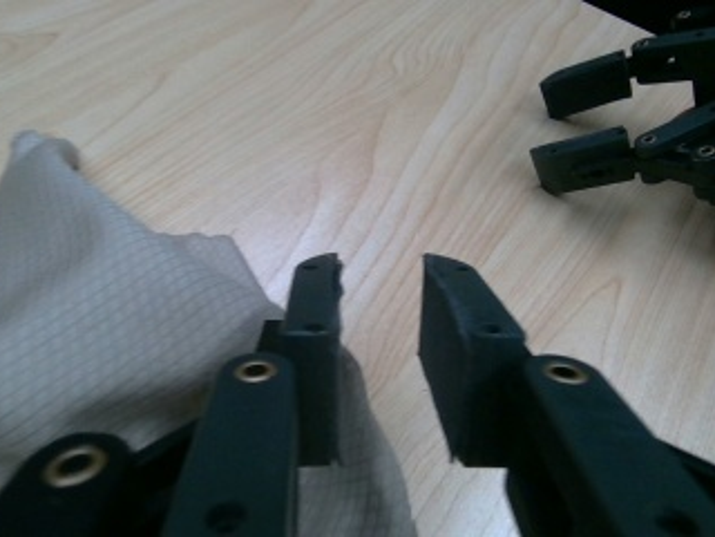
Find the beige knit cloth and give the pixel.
(70, 303)

